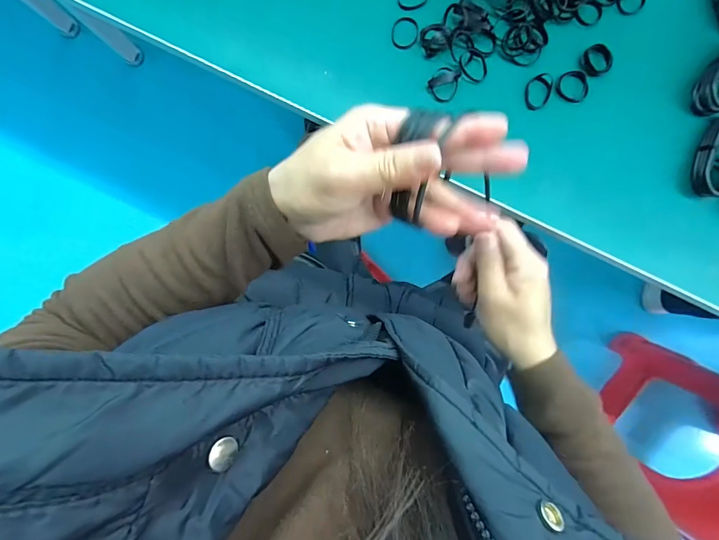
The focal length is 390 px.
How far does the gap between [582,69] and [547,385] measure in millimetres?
281

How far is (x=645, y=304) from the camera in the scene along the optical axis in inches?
41.52

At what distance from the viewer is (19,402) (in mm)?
85

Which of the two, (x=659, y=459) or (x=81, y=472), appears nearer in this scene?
(x=81, y=472)

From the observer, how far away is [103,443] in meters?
0.088

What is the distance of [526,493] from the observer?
0.158m

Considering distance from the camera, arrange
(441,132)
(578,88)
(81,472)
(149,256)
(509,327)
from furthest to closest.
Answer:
(578,88) → (509,327) → (149,256) → (441,132) → (81,472)

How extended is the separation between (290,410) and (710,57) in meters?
0.463

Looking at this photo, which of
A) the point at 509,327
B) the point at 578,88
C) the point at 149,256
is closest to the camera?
the point at 149,256

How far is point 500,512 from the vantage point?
15.0cm

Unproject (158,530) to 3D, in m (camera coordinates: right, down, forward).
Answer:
(-0.055, 0.072, 0.108)

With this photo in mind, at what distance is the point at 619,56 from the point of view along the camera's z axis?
34.6 cm

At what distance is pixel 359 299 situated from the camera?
16.20 inches

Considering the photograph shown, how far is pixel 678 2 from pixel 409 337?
1.298 feet

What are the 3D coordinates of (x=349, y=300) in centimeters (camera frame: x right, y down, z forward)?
(-1.1, 3.2, 40.7)

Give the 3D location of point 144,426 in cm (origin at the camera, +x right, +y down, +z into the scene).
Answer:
(-5.2, 3.7, 9.4)

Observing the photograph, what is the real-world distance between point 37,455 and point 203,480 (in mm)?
51

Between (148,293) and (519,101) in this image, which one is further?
(519,101)

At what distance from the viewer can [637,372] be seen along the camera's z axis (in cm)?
94.6

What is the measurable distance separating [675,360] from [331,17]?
1.039 m

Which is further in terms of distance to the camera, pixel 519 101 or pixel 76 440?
pixel 519 101

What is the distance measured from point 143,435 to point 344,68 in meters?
0.338

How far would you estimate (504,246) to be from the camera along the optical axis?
11.87 inches
